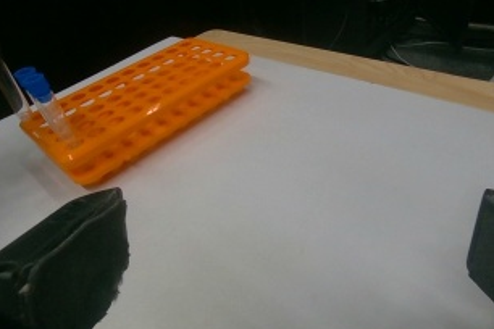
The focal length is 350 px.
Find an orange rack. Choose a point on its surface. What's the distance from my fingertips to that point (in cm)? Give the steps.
Where the fingertips would meet: pixel (288, 202), depth ≈ 11.2 cm
Orange rack: pixel (136, 107), depth ≈ 36.5 cm
Ahead = object depth − fingertip depth = 36.5 − 11.2 = 25.3 cm
Right of the fingertips ≈ -13.9 cm
Down from the fingertips ≈ -8.4 cm
Straight-line distance = √(ahead² + right² + down²) = √(25.3² + (-13.9)² + (-8.4)²) = 30.1 cm
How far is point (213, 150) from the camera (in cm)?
36.8
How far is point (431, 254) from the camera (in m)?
0.243
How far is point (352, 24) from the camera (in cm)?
150.8
